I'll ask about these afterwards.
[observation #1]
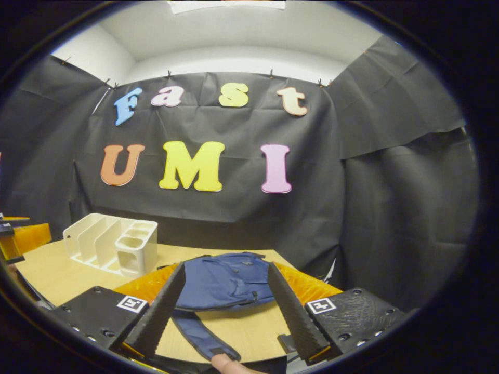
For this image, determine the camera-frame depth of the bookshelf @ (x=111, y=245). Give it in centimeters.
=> 46.4 cm.
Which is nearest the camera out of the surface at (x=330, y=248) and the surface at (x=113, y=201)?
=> The surface at (x=113, y=201).
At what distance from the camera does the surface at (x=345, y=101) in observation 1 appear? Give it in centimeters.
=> 83.8 cm.
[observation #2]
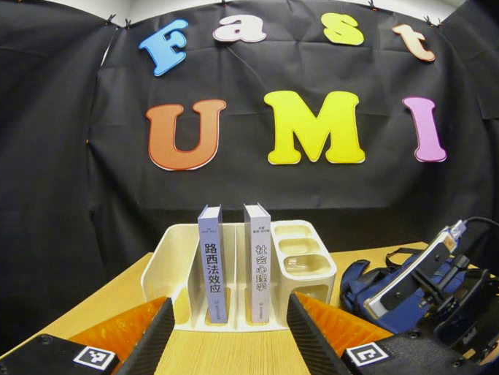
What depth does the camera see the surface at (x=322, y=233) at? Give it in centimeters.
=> 75.4 cm.
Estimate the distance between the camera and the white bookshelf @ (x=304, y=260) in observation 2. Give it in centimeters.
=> 40.8 cm.
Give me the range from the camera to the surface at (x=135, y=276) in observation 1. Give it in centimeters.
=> 39.1 cm.
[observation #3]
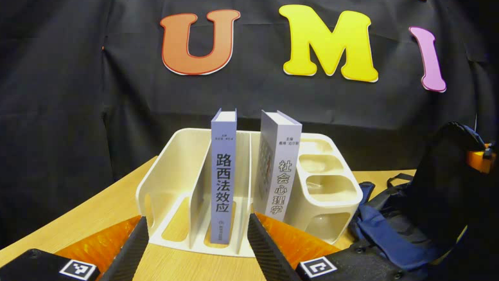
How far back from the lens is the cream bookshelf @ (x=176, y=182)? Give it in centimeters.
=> 42.0 cm.
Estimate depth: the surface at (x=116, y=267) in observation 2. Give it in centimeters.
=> 81.4 cm.
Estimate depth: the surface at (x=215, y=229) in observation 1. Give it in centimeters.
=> 86.2 cm.
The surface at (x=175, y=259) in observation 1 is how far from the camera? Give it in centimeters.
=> 66.4 cm.
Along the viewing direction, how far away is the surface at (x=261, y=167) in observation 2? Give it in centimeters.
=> 77.3 cm.
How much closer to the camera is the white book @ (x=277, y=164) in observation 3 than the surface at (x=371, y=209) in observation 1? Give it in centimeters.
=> 40.8 cm.
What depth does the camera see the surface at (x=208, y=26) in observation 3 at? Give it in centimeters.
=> 60.8 cm.
